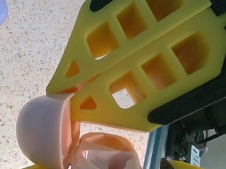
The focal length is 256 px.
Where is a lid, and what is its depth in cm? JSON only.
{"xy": [42, 132], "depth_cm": 6.7}
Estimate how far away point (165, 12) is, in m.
0.088
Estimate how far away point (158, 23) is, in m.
0.080
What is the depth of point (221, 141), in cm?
65.9
